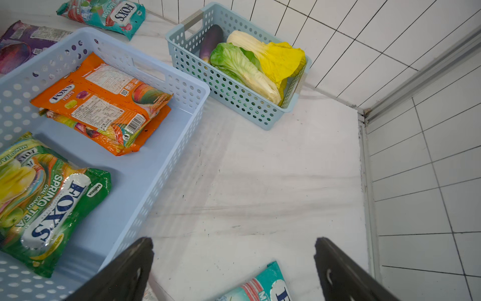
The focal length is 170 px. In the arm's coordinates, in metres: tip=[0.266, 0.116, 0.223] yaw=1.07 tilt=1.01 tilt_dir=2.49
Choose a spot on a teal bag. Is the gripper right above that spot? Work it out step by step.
Teal bag: pixel (260, 286)
Spot straight below the gripper: (204, 252)
Error right in the image ≈ 0.087 m
Error up in the image ≈ -0.042 m
Image right, in the arm's axes = (cos(yaw), sin(yaw)) = (cos(1.07), sin(1.07)) = (0.480, 0.877)
Image up, in the arm's axes = (-sin(yaw), cos(yaw)) = (-0.877, 0.480)
Move = error right × image right + error up × image up = 0.087 × (0.480, 0.877) + (-0.042) × (-0.877, 0.480) = (0.079, 0.056) m
Goal = tip + move = (0.266, 0.116) + (0.079, 0.056) = (0.345, 0.172) m
Distance to move = √(0.079² + 0.056²) = 0.097 m
Lined up (within 0.02 m)? 0.097 ≥ 0.02, so no
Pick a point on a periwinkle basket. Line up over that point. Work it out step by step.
Periwinkle basket: pixel (166, 167)
Spot straight below the gripper: (204, 252)
Error right in the image ≈ -0.069 m
Error up in the image ≈ 0.099 m
Image right, in the arm's axes = (cos(yaw), sin(yaw)) = (cos(1.07), sin(1.07)) = (0.480, 0.877)
Image up, in the arm's axes = (-sin(yaw), cos(yaw)) = (-0.877, 0.480)
Move = error right × image right + error up × image up = -0.069 × (0.480, 0.877) + 0.099 × (-0.877, 0.480) = (-0.120, -0.013) m
Goal = tip + move = (0.266, 0.116) + (-0.120, -0.013) = (0.146, 0.103) m
Distance to move = √((-0.120)² + (-0.013)²) = 0.121 m
Lined up already (within 0.02 m)? 0.121 ≥ 0.02, so no
